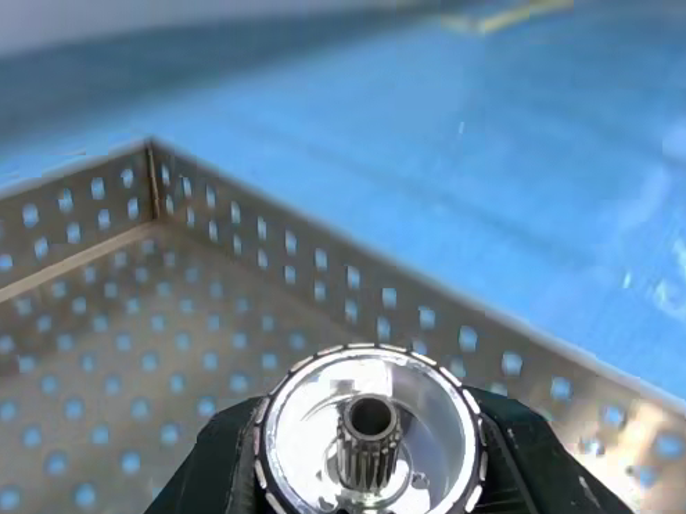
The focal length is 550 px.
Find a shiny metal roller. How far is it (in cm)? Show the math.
Position in the image: (366, 485)
Edge pixels: (257, 466), (485, 466)
Size in the image = 485 − 257 = 228 px
Real size ≈ 3.5 cm
Depth = focal length × real size / size in the image = 550 × 3.5 / 228 = 8.4 cm
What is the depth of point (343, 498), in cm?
8.4
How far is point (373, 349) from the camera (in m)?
0.10
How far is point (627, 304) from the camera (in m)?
0.24
